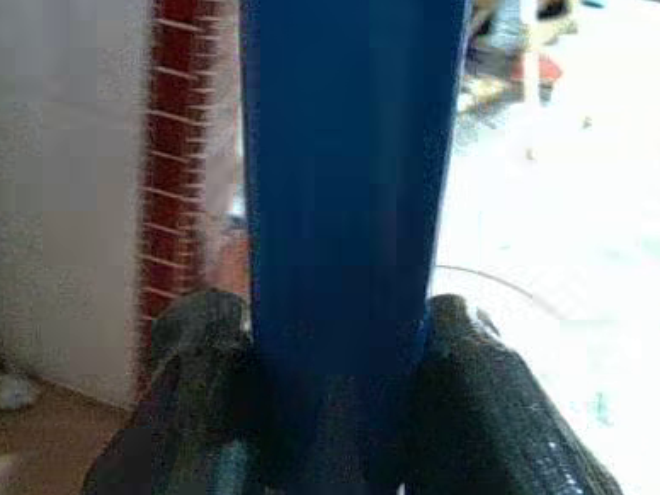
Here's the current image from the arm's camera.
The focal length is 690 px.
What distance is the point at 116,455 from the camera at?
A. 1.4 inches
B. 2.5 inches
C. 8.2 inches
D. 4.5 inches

B

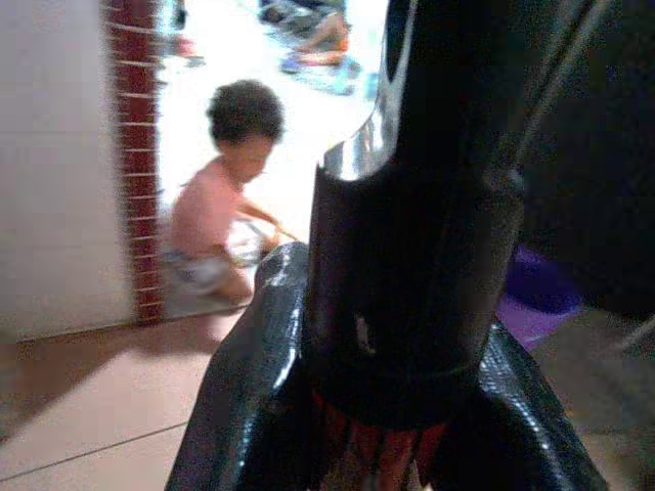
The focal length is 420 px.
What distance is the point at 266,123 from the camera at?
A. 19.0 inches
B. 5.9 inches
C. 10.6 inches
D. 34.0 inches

D

